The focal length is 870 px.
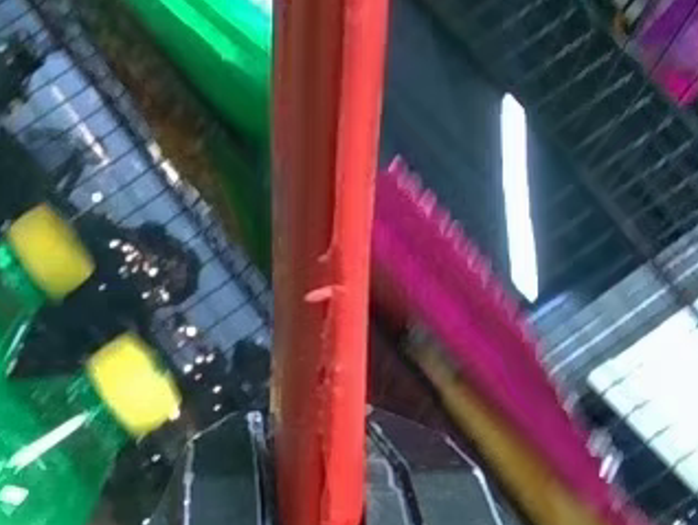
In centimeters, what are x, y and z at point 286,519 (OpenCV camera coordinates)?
(-0.5, 2.1, 6.8)

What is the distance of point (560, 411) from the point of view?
12.4 centimetres

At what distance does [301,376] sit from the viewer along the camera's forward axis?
6.4cm

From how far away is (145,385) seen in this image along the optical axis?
24.2 cm

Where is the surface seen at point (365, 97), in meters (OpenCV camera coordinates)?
(0.001, -0.011, 0.061)

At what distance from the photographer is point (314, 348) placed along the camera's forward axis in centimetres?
6.3

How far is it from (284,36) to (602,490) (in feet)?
0.280

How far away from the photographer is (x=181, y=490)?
0.073m

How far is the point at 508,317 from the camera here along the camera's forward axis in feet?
0.418

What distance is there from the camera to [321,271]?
0.203 ft

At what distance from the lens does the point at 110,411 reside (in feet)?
0.789

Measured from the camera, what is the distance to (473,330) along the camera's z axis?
0.423ft

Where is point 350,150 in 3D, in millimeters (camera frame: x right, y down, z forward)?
(0, -8, 61)
